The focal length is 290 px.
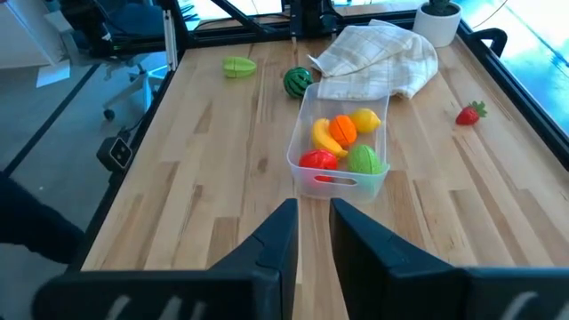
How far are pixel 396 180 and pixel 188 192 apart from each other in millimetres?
334

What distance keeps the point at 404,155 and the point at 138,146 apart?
1.623 feet

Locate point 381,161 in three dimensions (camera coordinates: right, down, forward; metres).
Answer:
(0.150, 0.000, 0.466)

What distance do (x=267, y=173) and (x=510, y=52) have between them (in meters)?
0.625

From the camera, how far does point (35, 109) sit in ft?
7.594

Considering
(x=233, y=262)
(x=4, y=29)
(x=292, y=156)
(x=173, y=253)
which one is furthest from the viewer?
(x=4, y=29)

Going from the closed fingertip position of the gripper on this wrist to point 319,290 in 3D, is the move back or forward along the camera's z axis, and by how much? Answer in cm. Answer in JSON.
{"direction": "forward", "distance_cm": 24.4}

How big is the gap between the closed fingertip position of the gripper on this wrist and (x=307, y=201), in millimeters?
333

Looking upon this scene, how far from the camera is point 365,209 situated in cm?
42.0

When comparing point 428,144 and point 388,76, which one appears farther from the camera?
point 388,76

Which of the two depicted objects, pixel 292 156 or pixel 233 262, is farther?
pixel 292 156

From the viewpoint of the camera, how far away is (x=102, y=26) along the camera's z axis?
781 mm

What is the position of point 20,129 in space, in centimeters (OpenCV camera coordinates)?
(-204.0, -24.1, 216.0)

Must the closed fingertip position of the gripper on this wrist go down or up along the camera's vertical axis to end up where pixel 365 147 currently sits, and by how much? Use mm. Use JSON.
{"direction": "up", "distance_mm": 40}

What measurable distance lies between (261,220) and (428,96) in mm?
410

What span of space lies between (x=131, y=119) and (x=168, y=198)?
1.927 m

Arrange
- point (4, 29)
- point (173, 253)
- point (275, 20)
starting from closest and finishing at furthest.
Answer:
point (173, 253) → point (275, 20) → point (4, 29)

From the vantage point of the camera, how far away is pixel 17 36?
2626 millimetres

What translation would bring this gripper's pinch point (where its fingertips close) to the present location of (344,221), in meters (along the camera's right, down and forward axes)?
(0.005, -0.001, -0.026)

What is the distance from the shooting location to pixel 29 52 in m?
2.754

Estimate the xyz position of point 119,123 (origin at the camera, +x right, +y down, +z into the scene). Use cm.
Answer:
(-124.2, -27.7, 208.8)

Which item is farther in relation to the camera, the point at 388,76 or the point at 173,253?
the point at 388,76

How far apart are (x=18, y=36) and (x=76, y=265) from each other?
11.088 ft

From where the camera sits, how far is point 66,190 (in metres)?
1.708

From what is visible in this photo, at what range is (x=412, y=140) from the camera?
49.7 cm

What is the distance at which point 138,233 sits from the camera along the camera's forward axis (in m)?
0.431

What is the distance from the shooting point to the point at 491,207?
402mm
